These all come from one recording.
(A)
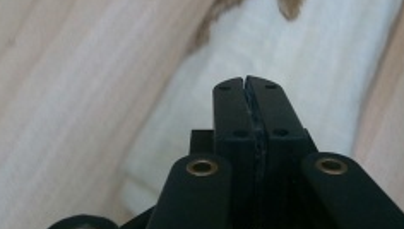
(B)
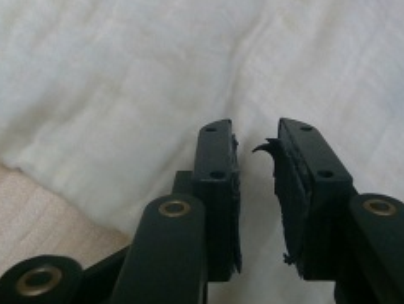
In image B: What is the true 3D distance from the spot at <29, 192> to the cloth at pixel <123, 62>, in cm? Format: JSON {"estimate_cm": 5.0}
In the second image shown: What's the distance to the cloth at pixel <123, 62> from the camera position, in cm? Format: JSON {"estimate_cm": 12.4}
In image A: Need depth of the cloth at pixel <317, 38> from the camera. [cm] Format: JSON {"estimate_cm": 16.6}
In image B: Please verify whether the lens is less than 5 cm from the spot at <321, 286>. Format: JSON {"estimate": false}
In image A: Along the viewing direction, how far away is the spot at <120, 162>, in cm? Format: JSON {"estimate_cm": 14.5}
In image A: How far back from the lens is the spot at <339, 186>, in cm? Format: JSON {"estimate_cm": 6.9}
